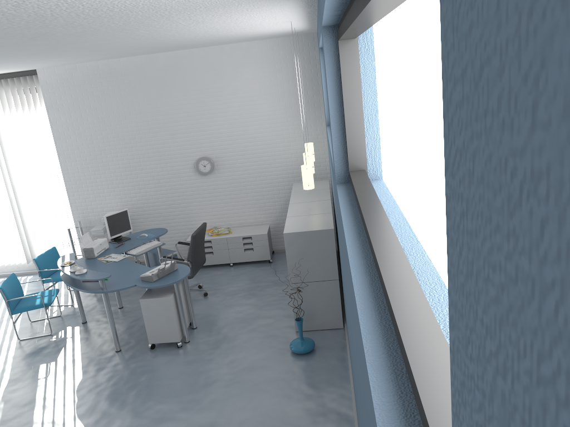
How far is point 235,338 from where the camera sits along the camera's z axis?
5.42 meters

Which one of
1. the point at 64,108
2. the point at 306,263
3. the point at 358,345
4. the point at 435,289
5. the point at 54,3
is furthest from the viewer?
the point at 64,108

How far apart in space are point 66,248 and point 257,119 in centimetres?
387

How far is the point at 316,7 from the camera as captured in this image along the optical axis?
3987 millimetres

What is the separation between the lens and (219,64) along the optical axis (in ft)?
23.3

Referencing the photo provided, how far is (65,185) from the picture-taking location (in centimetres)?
778

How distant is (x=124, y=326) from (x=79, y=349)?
589 millimetres

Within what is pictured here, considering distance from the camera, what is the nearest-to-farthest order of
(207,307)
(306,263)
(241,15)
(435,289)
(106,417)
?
(435,289) → (241,15) → (106,417) → (306,263) → (207,307)

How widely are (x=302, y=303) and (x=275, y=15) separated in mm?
2884

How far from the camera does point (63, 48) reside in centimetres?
480

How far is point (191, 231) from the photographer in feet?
25.8

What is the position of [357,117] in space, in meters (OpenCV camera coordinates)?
(0.44, -0.58, 2.99)

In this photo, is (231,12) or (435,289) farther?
(231,12)

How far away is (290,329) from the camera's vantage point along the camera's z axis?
17.9 ft

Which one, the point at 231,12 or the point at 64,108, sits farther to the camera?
the point at 64,108

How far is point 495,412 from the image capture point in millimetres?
185

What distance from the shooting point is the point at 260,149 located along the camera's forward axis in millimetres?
7425

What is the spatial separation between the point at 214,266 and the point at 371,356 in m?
6.45

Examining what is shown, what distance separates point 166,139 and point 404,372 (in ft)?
22.2

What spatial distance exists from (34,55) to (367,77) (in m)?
3.90

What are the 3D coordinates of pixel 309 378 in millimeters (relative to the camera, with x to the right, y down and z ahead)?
(223, 1528, 4554)

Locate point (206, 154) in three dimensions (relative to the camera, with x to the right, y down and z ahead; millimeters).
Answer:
(-1196, -900, 7497)

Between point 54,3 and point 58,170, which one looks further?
point 58,170
